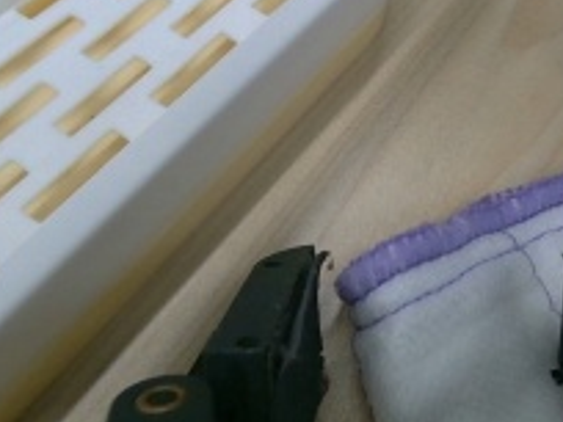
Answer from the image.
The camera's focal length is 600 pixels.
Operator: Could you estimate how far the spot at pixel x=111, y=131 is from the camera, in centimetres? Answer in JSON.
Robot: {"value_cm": 12.1}
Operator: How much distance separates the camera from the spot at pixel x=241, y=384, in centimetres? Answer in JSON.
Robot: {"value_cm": 6.9}
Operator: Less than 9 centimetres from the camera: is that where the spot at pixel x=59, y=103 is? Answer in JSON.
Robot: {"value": false}
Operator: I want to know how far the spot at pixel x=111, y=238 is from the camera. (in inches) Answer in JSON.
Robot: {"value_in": 4.0}
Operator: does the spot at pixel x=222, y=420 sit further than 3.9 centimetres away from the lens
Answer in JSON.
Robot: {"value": true}
